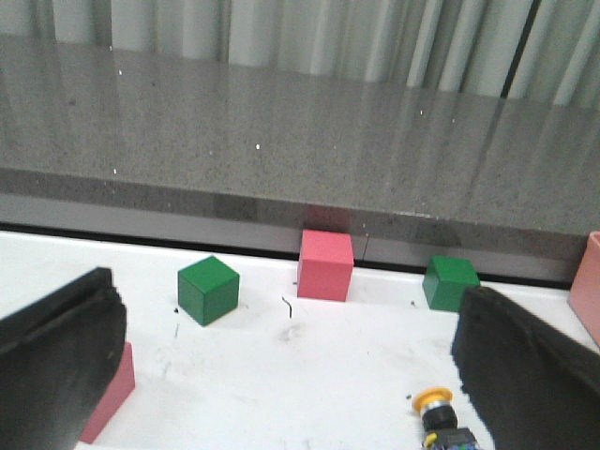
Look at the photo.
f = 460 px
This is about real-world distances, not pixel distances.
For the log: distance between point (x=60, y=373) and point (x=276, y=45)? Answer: 44.1 in
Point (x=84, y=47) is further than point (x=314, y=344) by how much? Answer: 22.7 in
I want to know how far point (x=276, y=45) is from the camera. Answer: 44.0 in
